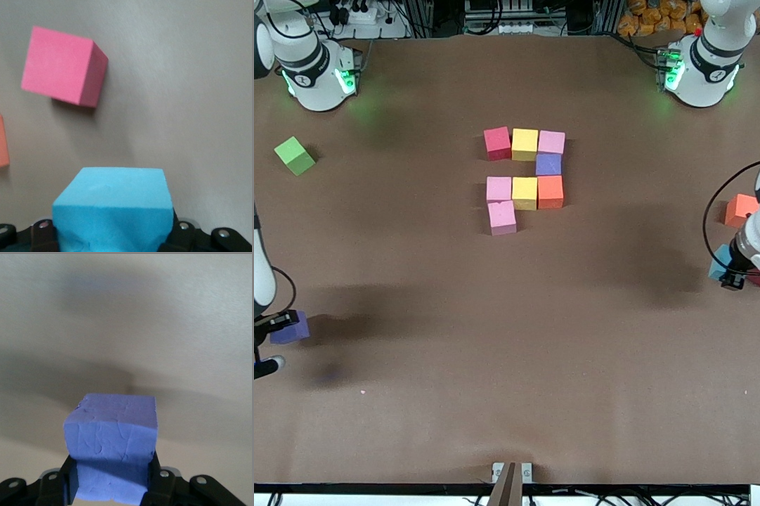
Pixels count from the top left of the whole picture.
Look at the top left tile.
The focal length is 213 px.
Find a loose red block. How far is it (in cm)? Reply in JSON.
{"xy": [62, 66], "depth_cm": 19.5}
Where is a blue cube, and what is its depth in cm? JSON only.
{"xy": [113, 214], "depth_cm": 10.5}
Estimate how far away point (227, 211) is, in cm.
24.8
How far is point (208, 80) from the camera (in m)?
0.241
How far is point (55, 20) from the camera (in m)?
0.253
